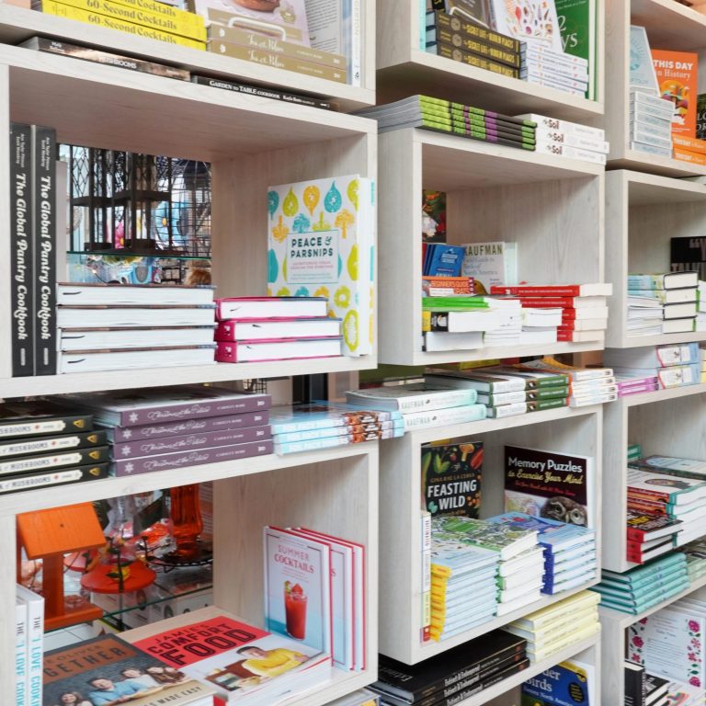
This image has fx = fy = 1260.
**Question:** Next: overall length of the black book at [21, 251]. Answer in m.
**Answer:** 0.24 meters.

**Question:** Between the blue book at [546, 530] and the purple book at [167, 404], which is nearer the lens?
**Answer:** The purple book.

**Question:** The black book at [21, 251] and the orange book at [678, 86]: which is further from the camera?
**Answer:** The orange book.

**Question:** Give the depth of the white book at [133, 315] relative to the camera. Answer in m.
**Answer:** 1.27 meters.

